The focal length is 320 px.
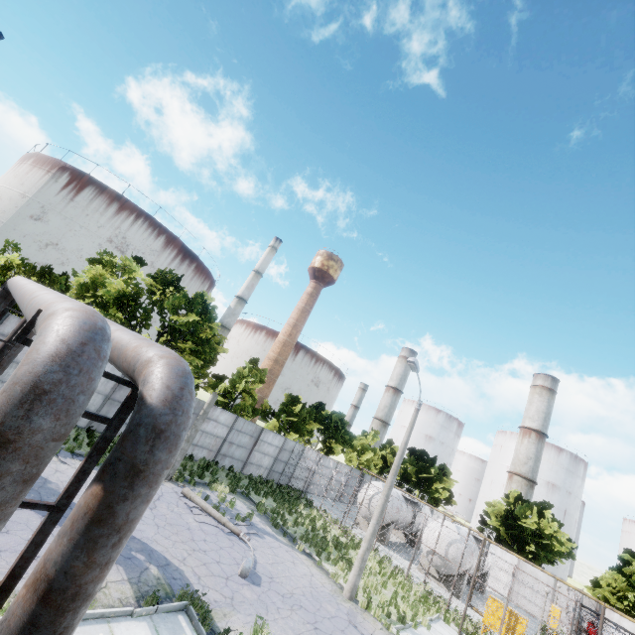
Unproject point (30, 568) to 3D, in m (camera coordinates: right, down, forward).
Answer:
(-6.35, 5.54, 7.02)

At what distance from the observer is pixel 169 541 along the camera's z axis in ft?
35.3

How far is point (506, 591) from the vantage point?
30125 mm

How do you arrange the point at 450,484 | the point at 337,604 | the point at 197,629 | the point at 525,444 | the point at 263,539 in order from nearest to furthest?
the point at 197,629, the point at 337,604, the point at 263,539, the point at 450,484, the point at 525,444

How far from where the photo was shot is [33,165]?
69625mm

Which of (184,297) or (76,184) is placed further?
(76,184)

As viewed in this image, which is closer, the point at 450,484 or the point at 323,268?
the point at 450,484

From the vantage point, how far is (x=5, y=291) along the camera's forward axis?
1057 cm

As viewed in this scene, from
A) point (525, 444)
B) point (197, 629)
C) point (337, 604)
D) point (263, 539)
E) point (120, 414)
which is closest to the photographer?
point (120, 414)

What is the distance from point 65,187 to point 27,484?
87.9 meters

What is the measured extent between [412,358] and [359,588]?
1109 centimetres

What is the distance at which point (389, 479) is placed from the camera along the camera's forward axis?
14859 millimetres

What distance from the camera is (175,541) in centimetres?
1095

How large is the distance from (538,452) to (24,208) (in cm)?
12194

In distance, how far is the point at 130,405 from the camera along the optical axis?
4035mm

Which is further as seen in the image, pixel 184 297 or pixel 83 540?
pixel 184 297

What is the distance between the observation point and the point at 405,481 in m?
39.9

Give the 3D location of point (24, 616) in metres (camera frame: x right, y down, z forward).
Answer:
(-2.36, 2.41, 2.55)

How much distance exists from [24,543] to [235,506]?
1102cm

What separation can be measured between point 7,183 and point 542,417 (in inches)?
5119

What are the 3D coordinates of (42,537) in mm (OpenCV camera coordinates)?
(-3077, 2456, 3549)

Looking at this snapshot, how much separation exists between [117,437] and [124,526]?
734 inches

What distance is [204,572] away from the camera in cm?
1006
